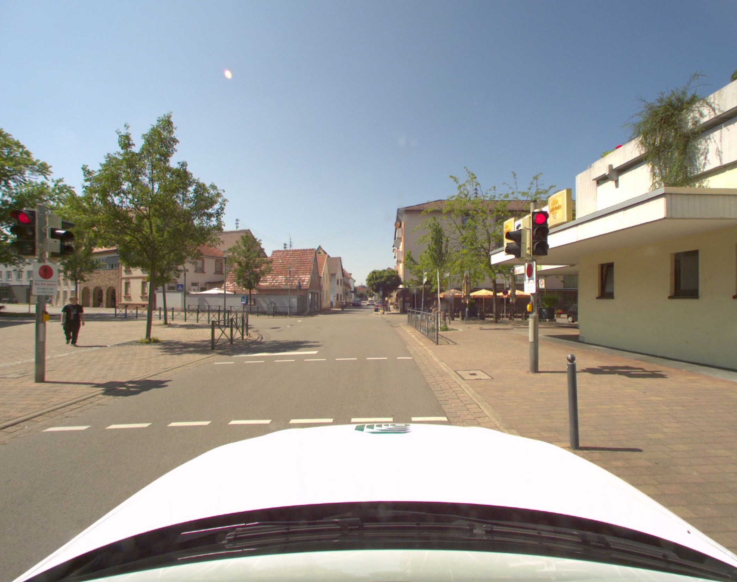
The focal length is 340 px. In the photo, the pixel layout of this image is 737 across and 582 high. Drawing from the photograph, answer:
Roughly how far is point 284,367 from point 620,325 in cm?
876

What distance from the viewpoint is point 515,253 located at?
638 cm

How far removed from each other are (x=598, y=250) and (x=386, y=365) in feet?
23.4

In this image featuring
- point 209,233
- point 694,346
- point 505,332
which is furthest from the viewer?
point 505,332

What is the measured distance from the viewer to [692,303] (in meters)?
6.98

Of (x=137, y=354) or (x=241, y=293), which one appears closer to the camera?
(x=137, y=354)

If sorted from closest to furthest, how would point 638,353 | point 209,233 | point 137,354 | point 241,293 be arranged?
point 638,353
point 137,354
point 209,233
point 241,293

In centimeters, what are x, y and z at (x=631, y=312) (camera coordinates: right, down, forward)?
(680, 56, 861)

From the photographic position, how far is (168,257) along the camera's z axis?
1230 centimetres

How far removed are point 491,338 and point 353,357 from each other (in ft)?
18.0

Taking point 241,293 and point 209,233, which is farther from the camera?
point 241,293

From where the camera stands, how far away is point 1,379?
266 inches

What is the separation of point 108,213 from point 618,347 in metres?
15.4

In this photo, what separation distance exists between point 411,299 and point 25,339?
32590mm

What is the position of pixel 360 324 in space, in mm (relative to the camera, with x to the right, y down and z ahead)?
(-481, 2095, 21582)

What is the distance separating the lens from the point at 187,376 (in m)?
6.98

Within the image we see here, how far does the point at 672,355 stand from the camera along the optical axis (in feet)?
24.3

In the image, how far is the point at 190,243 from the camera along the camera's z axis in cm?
1351

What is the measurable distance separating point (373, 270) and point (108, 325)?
25.0m

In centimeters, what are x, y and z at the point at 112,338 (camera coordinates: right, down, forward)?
(-1031, 190, 1397)

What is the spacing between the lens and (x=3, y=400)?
5381 millimetres

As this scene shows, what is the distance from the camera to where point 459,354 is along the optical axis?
28.1ft

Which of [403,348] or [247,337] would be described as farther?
[247,337]
